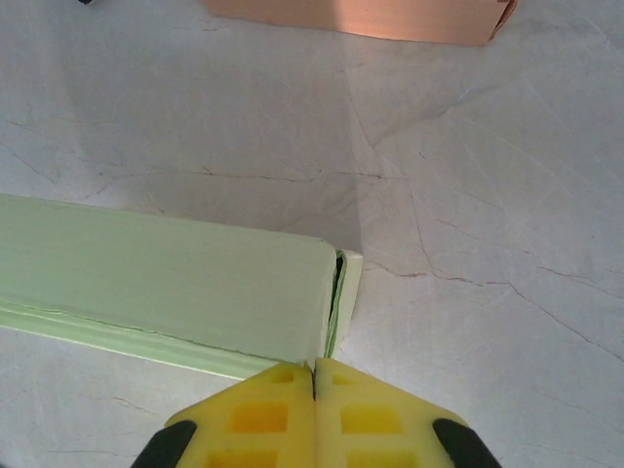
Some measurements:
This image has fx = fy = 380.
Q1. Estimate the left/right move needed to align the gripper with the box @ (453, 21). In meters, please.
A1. 0.061 meters to the right.

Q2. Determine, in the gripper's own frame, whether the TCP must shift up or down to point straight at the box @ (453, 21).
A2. Up.

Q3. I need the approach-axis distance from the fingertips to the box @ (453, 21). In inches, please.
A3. 4.7 inches.

